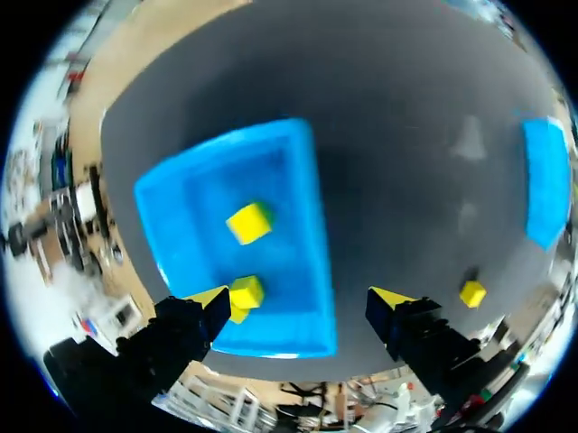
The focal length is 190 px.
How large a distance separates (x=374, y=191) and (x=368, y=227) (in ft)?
0.130

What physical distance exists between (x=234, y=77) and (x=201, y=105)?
0.167 ft

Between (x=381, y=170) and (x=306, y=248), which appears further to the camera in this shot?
(x=306, y=248)

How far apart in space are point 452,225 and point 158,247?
0.346m

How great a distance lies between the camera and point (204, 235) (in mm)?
223

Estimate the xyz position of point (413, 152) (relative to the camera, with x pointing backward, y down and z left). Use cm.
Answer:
(-16.5, -7.2, -12.2)

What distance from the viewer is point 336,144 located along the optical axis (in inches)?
6.81

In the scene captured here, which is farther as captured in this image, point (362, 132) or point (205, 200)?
point (205, 200)

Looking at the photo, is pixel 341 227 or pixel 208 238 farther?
pixel 208 238

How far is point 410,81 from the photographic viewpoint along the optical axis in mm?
138

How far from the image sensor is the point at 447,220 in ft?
0.592

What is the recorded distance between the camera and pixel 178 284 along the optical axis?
0.179 m

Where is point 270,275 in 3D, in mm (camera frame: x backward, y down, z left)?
(-229, 69, 34)

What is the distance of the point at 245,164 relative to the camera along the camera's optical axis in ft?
0.620

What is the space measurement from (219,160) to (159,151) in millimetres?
106

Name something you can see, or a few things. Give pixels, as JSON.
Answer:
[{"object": "bin", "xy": [289, 180]}]

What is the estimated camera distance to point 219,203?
20.7cm

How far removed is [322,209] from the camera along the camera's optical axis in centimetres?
19.4
